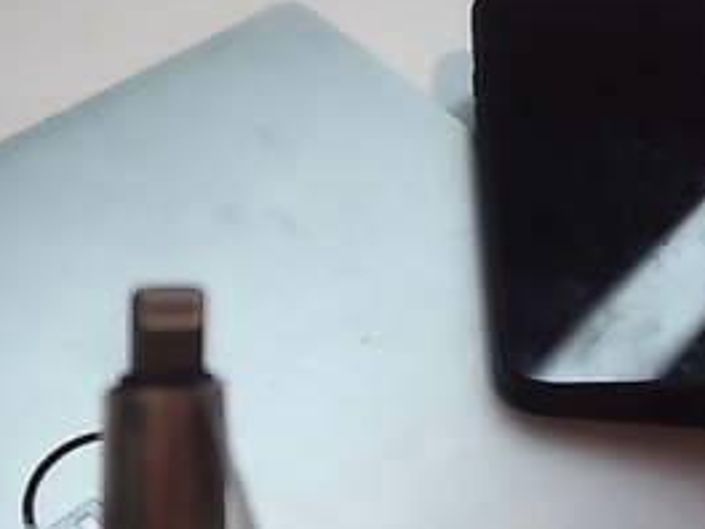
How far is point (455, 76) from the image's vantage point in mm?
419

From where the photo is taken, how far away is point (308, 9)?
0.40m

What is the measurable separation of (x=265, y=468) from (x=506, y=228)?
0.326 feet

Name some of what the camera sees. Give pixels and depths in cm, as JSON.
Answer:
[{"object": "plug", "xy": [166, 340], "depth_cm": 9.3}]

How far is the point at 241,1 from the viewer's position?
1.416 ft

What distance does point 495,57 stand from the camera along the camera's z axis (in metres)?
0.38

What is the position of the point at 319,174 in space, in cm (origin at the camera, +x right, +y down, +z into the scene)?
(-1.0, -2.6, 35.2)

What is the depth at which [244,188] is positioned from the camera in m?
0.34

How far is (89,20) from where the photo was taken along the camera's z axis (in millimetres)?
415

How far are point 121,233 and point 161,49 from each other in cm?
10.4

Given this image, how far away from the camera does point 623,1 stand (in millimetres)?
403

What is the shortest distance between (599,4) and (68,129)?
17.5 cm

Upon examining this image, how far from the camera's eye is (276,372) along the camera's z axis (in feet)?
0.99

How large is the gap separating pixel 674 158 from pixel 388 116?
0.08 meters

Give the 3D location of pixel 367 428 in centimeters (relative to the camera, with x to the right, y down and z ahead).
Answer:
(0.4, 4.0, 29.6)

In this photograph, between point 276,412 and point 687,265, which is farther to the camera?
point 687,265
